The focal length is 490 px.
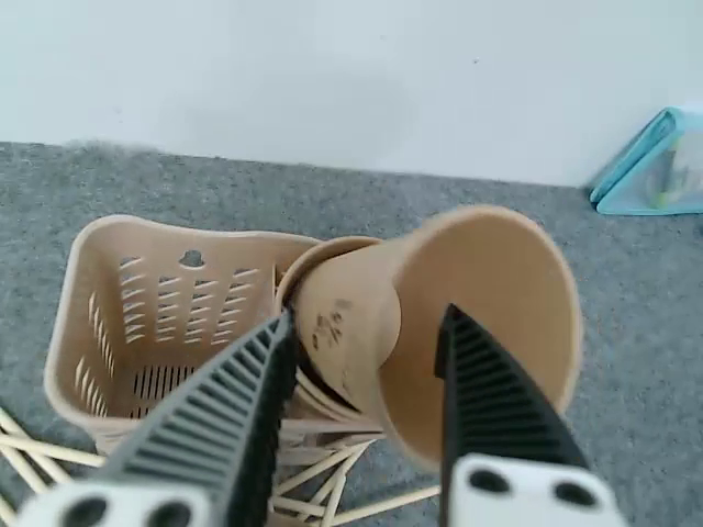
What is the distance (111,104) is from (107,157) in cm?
3.7

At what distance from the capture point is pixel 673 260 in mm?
461

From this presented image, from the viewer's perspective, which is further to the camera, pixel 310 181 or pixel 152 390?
pixel 310 181

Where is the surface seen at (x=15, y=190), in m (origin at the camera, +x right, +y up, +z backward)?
(-0.220, 0.050, -0.327)

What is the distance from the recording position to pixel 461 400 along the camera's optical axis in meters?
0.098

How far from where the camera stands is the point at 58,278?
0.309m

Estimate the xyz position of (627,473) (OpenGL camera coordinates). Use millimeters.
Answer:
(197, -147, -353)

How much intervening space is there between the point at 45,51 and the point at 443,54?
0.251 m

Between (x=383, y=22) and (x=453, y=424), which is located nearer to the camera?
(x=453, y=424)

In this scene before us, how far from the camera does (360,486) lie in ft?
0.992

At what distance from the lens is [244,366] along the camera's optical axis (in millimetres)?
109

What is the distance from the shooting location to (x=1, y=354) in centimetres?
28.1

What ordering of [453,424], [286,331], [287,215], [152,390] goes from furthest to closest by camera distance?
1. [287,215]
2. [152,390]
3. [286,331]
4. [453,424]

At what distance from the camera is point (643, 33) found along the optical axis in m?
0.338

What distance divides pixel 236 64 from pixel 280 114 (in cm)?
5.1

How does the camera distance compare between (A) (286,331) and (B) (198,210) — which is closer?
(A) (286,331)

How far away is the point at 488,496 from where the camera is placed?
0.073 meters

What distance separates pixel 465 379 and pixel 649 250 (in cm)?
43.4

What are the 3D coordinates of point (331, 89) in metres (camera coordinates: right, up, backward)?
(-0.014, 0.126, -0.352)

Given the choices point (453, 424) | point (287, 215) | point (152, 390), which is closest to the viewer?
point (453, 424)

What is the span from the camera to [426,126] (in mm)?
395

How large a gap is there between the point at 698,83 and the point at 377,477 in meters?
0.381

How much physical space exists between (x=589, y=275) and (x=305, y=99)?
275mm
